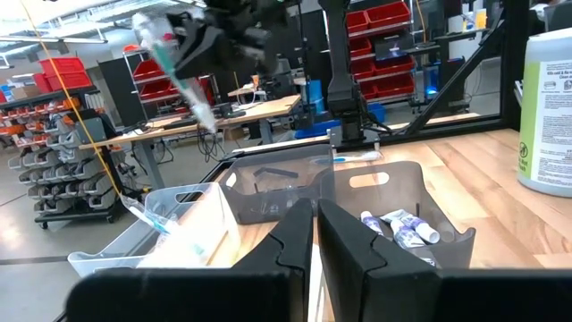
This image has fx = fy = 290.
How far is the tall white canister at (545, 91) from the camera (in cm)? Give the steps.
Actual size ≈ 21.3 cm
Edge pixels: (545, 33), (545, 192)
Apparent size = 192 - 33 = 159 px
Depth = focal length * actual size / apparent size = 290 * 21.3 / 159 = 38.8 cm
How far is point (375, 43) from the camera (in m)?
3.79
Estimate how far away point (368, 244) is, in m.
0.07
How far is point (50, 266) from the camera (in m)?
2.16
